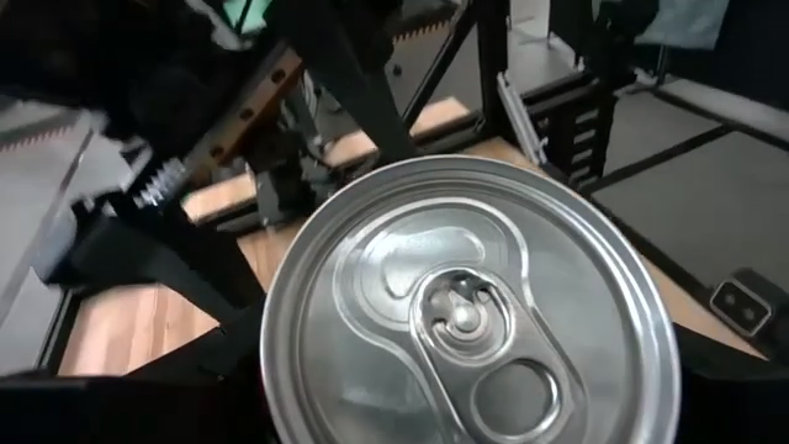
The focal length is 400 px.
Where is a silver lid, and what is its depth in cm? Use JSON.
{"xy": [466, 324], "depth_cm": 6.6}
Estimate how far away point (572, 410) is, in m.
0.062
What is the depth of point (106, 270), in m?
0.159
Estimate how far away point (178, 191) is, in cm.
17.0
